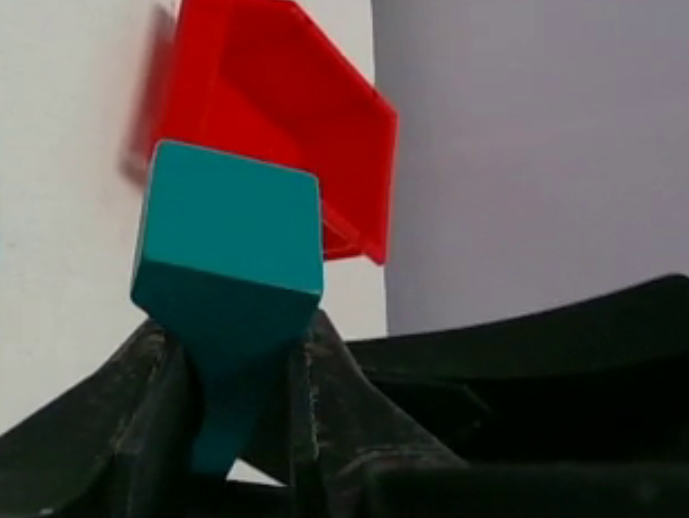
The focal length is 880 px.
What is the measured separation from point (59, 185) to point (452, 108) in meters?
0.460

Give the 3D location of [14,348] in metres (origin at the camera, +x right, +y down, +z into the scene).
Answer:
(-0.159, 0.043, 0.415)

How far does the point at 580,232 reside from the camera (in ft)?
2.473

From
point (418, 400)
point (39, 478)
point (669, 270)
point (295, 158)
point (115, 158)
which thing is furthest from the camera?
point (669, 270)

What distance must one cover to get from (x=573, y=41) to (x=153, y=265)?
72.5 centimetres

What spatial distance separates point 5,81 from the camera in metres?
0.426

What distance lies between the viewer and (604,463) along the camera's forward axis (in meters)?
0.190

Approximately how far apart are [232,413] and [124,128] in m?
0.387

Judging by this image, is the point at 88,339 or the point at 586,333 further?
the point at 88,339

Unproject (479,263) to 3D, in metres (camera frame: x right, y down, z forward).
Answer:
(0.118, 0.003, 0.793)

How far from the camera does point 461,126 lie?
817mm

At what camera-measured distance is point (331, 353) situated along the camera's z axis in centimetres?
11.8

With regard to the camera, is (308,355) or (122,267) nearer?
(308,355)

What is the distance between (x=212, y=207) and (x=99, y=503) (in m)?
0.054

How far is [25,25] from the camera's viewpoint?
440mm

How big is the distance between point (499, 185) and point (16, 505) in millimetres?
750

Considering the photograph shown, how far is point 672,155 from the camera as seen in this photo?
2.383 ft

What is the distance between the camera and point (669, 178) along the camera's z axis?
0.726 metres

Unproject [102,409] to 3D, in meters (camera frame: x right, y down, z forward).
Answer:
(-0.026, 0.016, 0.095)

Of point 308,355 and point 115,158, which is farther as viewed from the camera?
point 115,158

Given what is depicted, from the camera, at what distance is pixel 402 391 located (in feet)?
0.588

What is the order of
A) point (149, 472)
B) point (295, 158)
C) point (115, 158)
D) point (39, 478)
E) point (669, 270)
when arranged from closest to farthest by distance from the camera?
point (39, 478) < point (149, 472) < point (115, 158) < point (295, 158) < point (669, 270)

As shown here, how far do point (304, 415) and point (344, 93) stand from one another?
0.526 m
